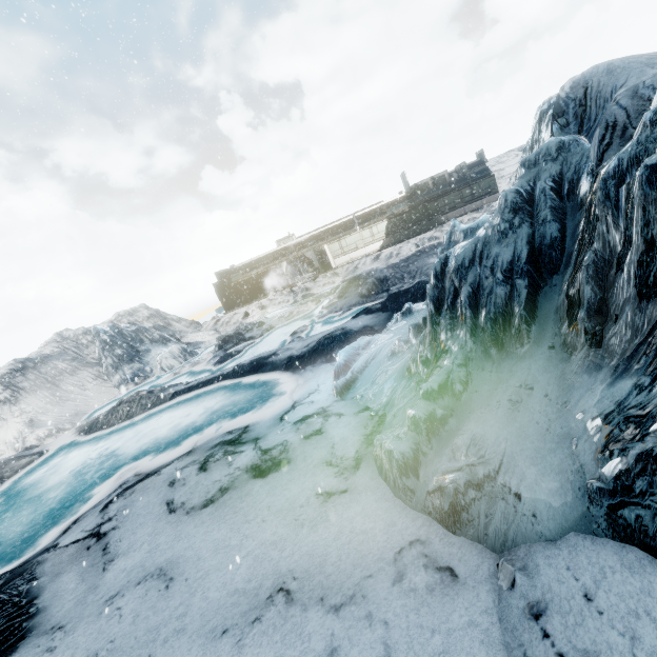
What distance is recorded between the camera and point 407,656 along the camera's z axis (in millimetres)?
3500

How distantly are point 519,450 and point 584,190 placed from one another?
3770mm

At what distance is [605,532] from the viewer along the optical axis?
128 inches

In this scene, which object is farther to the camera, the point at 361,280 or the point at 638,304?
the point at 361,280

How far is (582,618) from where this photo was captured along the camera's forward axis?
2.98 m

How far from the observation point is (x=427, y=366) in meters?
6.70

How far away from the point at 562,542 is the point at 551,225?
4.15 meters

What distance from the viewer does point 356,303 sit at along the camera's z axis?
68.2 ft

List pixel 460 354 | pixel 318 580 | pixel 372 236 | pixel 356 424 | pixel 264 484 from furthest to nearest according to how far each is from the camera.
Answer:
pixel 372 236 → pixel 356 424 → pixel 264 484 → pixel 460 354 → pixel 318 580

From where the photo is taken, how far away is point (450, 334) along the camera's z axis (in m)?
6.02

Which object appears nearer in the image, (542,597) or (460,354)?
(542,597)

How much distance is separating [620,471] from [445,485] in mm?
2056

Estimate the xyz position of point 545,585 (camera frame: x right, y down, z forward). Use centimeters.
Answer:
(218, 258, 336)

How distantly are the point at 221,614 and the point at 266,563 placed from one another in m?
0.85

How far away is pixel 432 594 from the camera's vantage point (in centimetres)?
398

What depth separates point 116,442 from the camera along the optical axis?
1547 centimetres

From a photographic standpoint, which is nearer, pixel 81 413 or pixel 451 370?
pixel 451 370

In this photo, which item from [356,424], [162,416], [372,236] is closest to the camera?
[356,424]

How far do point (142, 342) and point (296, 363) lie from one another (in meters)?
21.7

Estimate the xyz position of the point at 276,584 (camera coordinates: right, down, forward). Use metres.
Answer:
(-0.77, 3.78, 4.94)

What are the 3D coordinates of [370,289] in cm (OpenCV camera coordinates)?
(256, -243, 2081)

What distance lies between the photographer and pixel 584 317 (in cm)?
406

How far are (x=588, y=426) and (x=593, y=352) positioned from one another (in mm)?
905
